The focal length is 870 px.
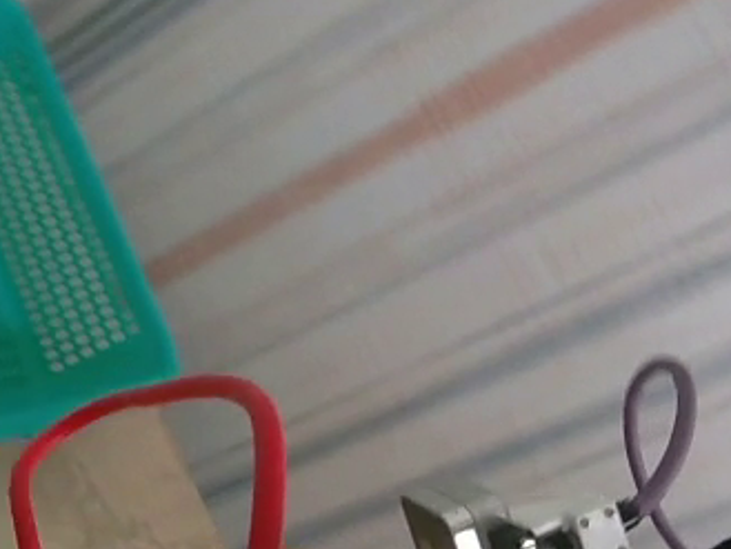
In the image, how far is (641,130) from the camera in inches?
30.13

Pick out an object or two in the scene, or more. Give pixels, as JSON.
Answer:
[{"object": "thin red wire", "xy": [136, 401]}]

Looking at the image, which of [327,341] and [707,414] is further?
[327,341]

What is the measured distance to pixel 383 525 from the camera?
826 millimetres

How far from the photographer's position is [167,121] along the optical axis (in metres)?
0.858

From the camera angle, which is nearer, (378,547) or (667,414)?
(667,414)

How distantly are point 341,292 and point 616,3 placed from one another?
345 mm

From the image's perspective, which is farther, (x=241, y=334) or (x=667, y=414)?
(x=241, y=334)

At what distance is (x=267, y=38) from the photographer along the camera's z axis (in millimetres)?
832

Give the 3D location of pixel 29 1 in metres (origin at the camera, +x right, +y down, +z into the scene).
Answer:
(-0.354, -0.289, 0.874)

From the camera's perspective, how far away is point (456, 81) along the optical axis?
796mm

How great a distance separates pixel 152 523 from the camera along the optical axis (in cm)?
70.2

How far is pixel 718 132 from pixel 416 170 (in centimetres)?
24.8

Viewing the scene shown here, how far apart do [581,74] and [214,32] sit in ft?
1.132

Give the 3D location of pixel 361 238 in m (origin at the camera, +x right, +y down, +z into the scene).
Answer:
(-0.006, -0.033, 0.821)

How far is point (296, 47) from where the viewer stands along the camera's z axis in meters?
0.827

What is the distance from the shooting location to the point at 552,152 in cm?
78.2

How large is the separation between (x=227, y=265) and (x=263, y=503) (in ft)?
2.552
